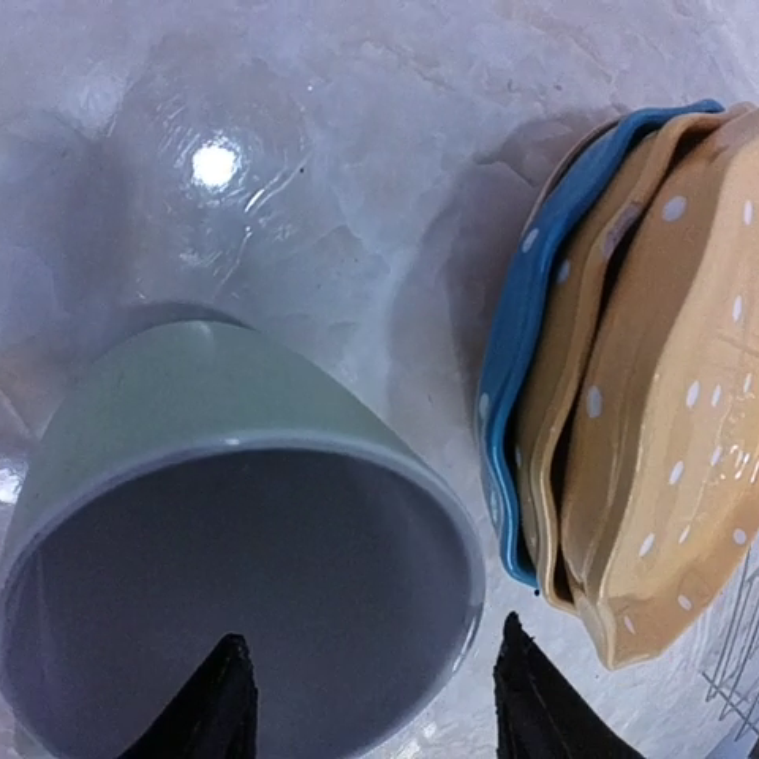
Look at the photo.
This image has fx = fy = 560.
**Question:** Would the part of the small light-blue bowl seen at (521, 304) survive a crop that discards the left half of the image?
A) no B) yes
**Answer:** B

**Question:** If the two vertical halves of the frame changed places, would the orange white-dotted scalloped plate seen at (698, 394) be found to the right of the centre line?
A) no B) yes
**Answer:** A

